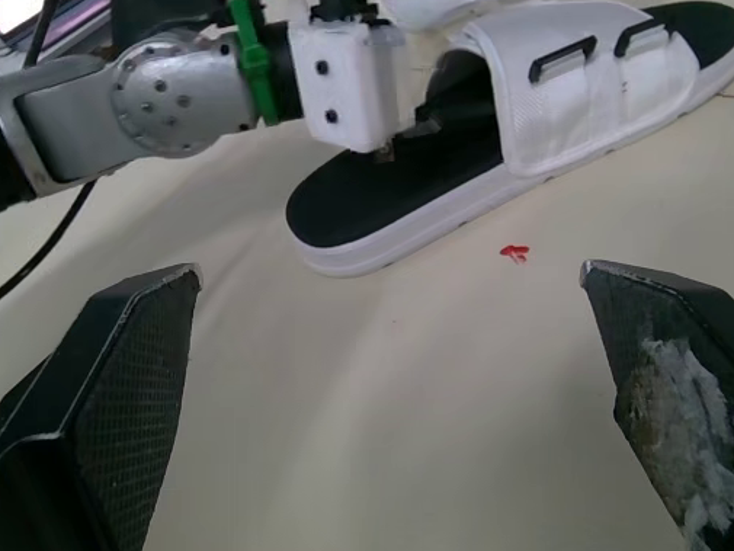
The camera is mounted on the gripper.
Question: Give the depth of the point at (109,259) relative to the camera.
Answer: 0.385 m

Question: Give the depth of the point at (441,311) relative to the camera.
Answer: 0.249 m

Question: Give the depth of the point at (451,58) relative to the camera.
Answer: 0.288 m

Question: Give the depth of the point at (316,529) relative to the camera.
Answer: 0.203 m

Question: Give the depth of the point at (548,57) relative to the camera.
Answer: 0.248 m

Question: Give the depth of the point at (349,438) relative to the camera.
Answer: 0.223 m

